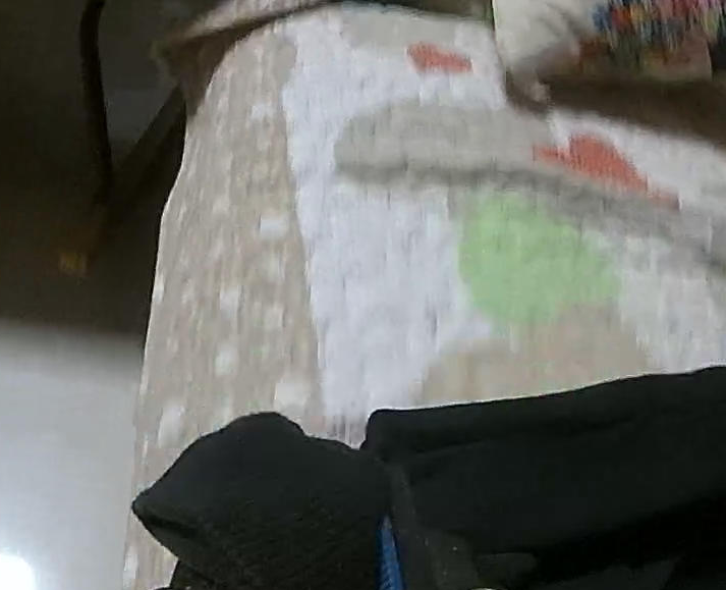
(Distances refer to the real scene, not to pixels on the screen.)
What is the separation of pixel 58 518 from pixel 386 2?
52.5cm

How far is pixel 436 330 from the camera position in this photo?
266 mm

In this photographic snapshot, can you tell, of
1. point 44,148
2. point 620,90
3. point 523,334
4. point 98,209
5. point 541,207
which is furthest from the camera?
point 44,148

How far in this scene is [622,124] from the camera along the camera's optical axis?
1.327ft

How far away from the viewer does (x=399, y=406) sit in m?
0.24

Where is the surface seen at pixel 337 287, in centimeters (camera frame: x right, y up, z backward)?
(-1.1, 0.3, -27.4)

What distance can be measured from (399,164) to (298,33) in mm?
144

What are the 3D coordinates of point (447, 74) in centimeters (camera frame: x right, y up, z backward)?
(5.6, 14.2, -38.3)

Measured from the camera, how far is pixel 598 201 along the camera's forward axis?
0.33 metres

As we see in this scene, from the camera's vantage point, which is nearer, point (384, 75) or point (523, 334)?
point (523, 334)

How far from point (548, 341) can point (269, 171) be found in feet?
0.54

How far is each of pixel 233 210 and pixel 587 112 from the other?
0.824 feet

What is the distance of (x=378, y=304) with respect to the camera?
27.0cm

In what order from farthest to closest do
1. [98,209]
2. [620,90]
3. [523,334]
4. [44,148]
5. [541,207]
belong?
1. [44,148]
2. [98,209]
3. [620,90]
4. [541,207]
5. [523,334]

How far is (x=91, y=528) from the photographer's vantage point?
501 millimetres

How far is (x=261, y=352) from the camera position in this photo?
0.849 ft

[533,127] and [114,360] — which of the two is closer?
[533,127]

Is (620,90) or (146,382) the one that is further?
(620,90)

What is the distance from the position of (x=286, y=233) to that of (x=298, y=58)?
0.483ft

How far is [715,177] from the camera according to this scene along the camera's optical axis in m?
0.41

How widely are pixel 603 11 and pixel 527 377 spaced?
24.5 centimetres

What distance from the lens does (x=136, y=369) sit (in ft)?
2.00

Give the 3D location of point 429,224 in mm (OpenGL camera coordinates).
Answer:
(32, 34, -302)
